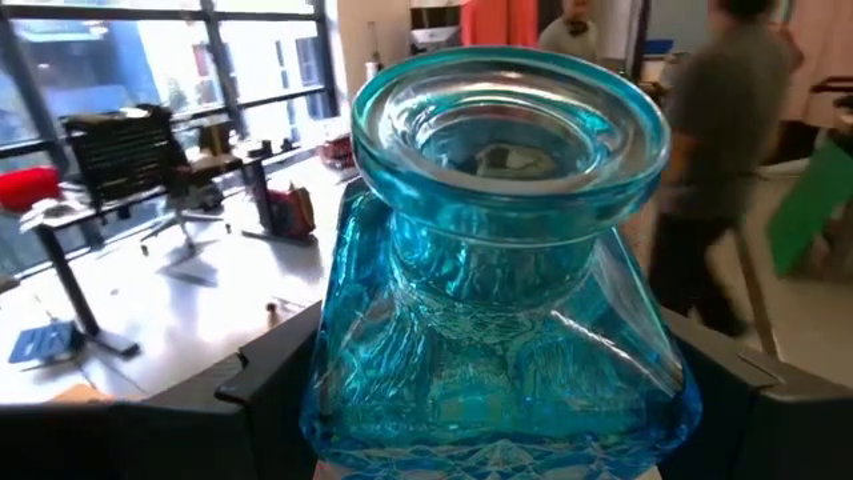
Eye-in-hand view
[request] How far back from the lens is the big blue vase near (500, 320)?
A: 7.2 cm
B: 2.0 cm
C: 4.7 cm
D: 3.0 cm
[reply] A
